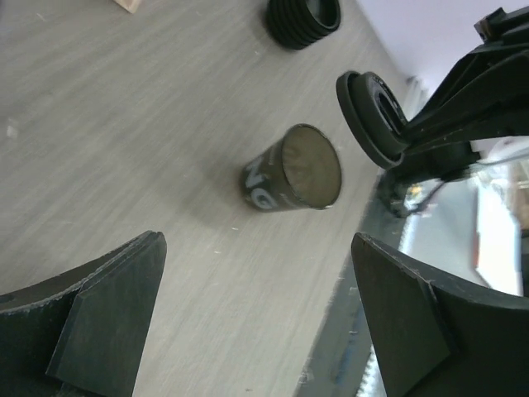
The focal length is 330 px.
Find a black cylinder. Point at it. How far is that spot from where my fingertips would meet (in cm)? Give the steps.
Where the fingertips would meet: pixel (257, 240), depth ≈ 14.9 cm
Black cylinder: pixel (298, 22), depth ≈ 43.5 cm
Forward = object depth - fingertip depth = 43.5 - 14.9 = 28.6 cm
Right of the fingertips ≈ 4.9 cm
Down from the fingertips ≈ -25.8 cm
Total distance = √(forward² + right² + down²) = √(28.6² + 4.9² + (-25.8)²) = 38.8 cm
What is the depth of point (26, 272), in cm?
23.7
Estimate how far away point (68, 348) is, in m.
0.075
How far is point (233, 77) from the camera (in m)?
0.410
